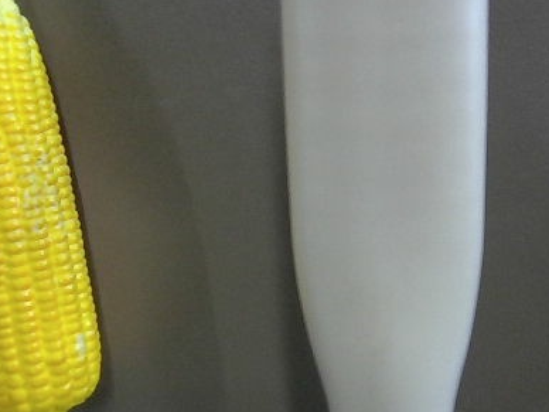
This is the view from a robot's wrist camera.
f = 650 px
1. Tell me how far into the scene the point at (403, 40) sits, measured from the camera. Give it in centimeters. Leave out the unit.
10.6
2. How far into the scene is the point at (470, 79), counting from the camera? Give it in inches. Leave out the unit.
4.3
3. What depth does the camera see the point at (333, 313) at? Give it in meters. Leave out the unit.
0.116
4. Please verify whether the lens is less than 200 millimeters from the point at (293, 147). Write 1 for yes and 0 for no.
1
